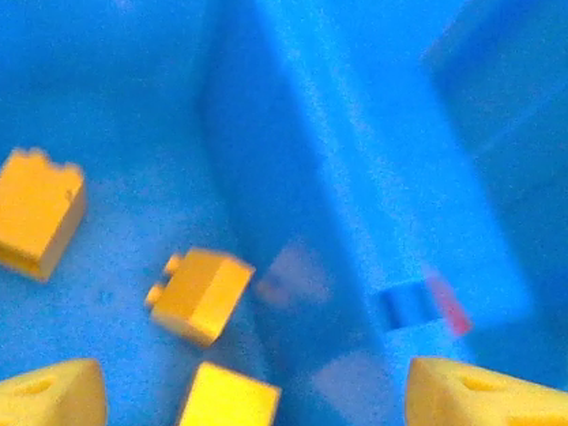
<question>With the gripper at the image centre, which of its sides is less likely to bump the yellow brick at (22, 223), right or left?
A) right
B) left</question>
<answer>A</answer>
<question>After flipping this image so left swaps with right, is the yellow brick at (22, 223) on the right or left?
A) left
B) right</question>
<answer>B</answer>
